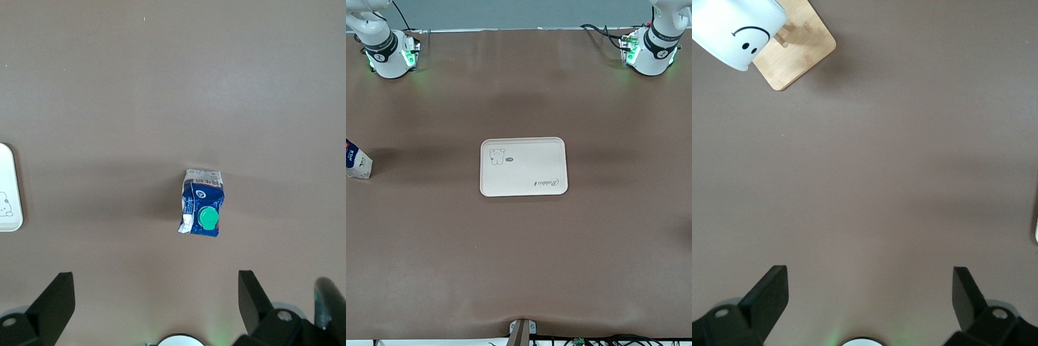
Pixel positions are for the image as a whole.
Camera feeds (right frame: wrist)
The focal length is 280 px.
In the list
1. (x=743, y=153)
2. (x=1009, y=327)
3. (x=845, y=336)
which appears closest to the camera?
(x=1009, y=327)

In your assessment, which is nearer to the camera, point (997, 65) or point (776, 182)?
point (997, 65)

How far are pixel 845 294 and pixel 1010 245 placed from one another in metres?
0.401

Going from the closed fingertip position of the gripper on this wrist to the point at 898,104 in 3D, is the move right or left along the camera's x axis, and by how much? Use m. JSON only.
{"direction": "right", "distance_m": 0.067}

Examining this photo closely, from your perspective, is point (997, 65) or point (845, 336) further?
point (845, 336)

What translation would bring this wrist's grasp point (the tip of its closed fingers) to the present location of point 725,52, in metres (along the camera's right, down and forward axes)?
(-0.156, -0.197, 0.156)

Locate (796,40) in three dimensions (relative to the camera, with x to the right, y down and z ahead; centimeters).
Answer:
(-13.5, -26.2, 56.7)

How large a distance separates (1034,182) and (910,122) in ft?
0.986

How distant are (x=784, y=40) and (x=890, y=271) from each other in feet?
1.784

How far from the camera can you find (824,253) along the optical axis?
65.5 centimetres

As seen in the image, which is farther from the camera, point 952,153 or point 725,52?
point 952,153

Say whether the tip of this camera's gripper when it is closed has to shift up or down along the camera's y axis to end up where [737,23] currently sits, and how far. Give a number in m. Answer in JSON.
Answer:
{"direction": "up", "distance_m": 0.223}

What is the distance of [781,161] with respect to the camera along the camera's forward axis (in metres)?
0.626

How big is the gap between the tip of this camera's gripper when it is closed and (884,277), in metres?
0.520

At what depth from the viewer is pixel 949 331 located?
65.9 centimetres

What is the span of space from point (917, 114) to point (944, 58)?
123 mm

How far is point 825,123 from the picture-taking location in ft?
1.970

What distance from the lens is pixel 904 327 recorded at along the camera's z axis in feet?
2.195

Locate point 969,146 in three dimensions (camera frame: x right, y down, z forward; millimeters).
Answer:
(221, -57, 576)

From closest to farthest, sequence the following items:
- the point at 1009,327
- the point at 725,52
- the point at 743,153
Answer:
the point at 1009,327, the point at 725,52, the point at 743,153

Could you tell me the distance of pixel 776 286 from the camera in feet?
0.461

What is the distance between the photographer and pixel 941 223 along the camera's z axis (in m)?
0.612

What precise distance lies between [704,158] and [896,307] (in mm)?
558

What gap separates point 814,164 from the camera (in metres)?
0.619

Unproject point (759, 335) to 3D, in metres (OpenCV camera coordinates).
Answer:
(-0.048, 0.074, 0.130)

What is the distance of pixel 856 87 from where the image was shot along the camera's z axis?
580mm

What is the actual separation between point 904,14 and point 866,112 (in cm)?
20.3
